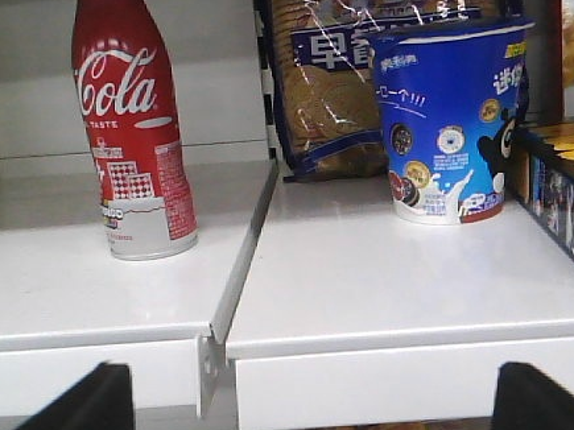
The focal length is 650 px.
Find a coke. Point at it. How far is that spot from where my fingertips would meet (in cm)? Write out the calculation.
Where the fingertips would meet: at (315, 409), depth ≈ 12.0 cm
Coke: at (120, 57), depth ≈ 33.7 cm
Forward = object depth - fingertip depth = 33.7 - 12.0 = 21.7 cm
Right of the fingertips ≈ -10.0 cm
Down from the fingertips ≈ -12.8 cm
Distance = √(forward² + right² + down²) = √(21.7² + (-10.0)² + (-12.8)²) = 27.1 cm
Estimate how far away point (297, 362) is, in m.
0.26
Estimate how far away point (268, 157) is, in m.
0.61
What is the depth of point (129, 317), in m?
0.30
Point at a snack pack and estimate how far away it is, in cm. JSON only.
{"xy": [322, 0], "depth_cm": 48.1}
